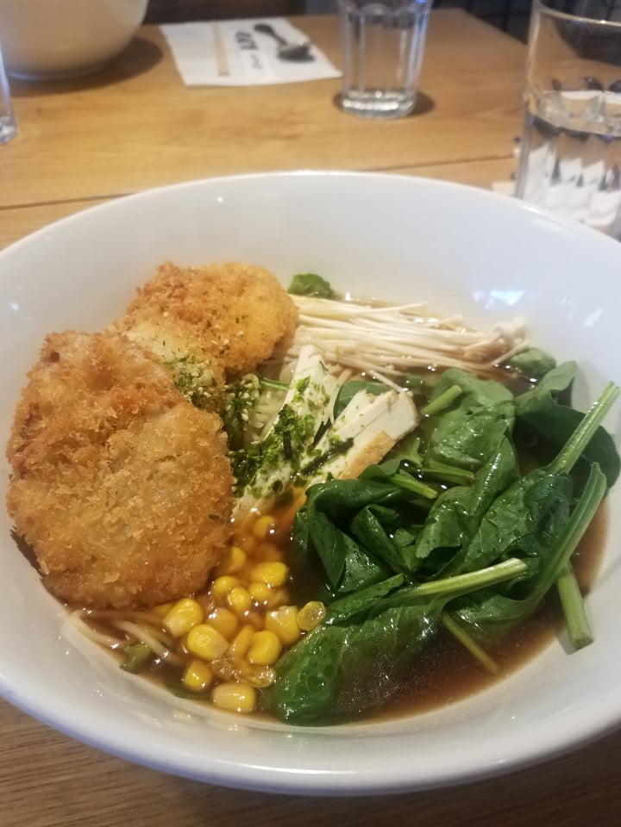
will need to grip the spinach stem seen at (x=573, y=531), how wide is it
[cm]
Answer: 0.6 centimeters
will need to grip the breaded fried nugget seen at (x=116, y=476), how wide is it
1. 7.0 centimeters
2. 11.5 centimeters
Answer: 1. 7.0 centimeters
